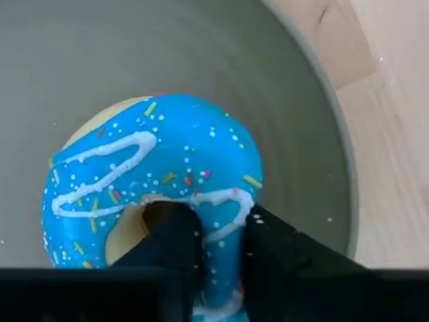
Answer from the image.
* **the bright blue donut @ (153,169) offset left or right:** left 1.8 cm
